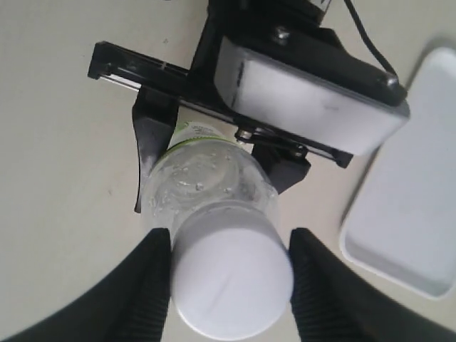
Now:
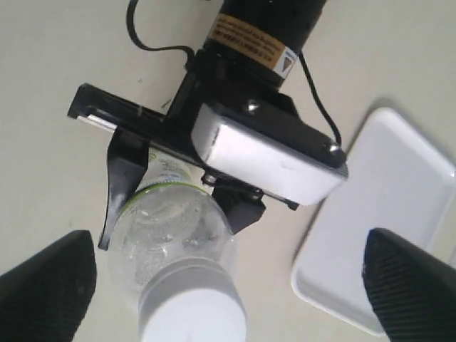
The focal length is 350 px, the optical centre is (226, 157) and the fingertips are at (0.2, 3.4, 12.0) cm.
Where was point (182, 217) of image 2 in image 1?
[215, 168]
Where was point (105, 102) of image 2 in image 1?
[124, 58]
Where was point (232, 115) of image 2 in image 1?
[257, 47]
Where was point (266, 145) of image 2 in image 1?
[303, 82]
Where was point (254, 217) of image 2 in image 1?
[297, 176]
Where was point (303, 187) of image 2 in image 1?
[354, 130]
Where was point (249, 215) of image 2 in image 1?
[292, 174]
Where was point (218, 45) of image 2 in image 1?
out of view
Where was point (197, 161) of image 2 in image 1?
[227, 114]
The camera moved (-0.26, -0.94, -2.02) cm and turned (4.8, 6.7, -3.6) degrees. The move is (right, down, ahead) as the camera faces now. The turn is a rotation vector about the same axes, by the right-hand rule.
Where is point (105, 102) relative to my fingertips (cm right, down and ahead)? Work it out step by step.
Same point in image 1: (124, 58)
Lens distortion: small
Corrected for the turn = (124, 58) rotated by (-4.8, -6.7, 3.6) degrees = (86, 78)
Parallax in y = 78 - 102 = -24 px
Pixels from centre = 78 - 157 = -79 px
Depth = (focal length * move down - pixels from centre * move ahead) / parallax = (350 * (-0.94) - (-79) * (-2.02)) / (-24) = (-329 - 159.58) / (-24) = -488.58 / (-24) = 20.4 cm
Right of the camera = (x - centre x) * depth / focal length = (105 - 226) * 20.4 / 350 = -7.1 cm
Down from the camera = (y - centre y) * depth / focal length = (102 - 157) * 20.4 / 350 = -3.2 cm
Offset = (right, down, depth) - fingertips = (-7.1, -3.2, 20.4) - (0.2, 3.4, 12.0) = (-7.3, -6.6, 8.4) cm
Would the fingertips close on that exact spot? no
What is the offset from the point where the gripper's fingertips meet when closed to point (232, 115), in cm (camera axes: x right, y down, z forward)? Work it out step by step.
Same point in image 1: (257, 47)
Lens distortion: small
Corrected for the turn = (257, 47) rotated by (-4.8, -6.7, 3.6) degrees = (222, 80)
Parallax in y = 80 - 115 = -35 px
Pixels from centre = 80 - 157 = -77 px
Depth = (focal length * move down - pixels from centre * move ahead) / parallax = (350 * (-0.94) - (-77) * (-2.02)) / (-35) = (-329 - 155.54) / (-35) = -484.54 / (-35) = 13.8 cm
Right of the camera = (x - centre x) * depth / focal length = (232 - 226) * 13.8 / 350 = 0.2 cm
Down from the camera = (y - centre y) * depth / focal length = (115 - 157) * 13.8 / 350 = -1.7 cm
Offset = (right, down, depth) - fingertips = (0.2, -1.7, 13.8) - (0.2, 3.4, 12.0) = (0.0, -5.1, 1.8) cm
Would the fingertips close on that exact spot? no
